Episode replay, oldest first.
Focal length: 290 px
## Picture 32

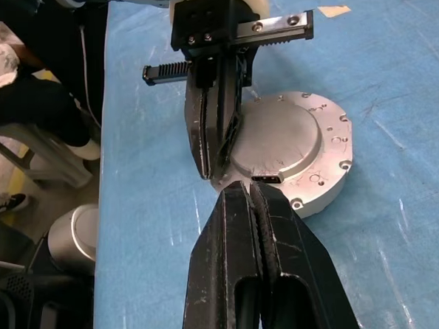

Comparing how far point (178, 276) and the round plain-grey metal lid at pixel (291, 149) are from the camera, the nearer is the round plain-grey metal lid at pixel (291, 149).
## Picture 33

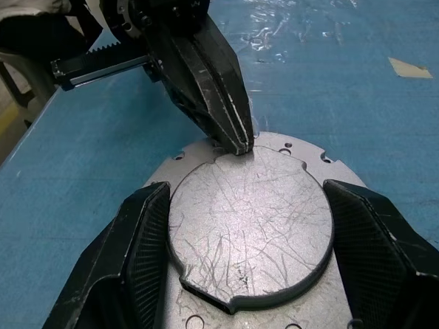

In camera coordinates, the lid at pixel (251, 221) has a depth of 4 in.
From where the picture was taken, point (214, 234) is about 3 in away.
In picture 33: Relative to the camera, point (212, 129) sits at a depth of 4 in.
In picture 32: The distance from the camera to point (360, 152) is 8 in.
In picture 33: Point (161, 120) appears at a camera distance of 8 in.
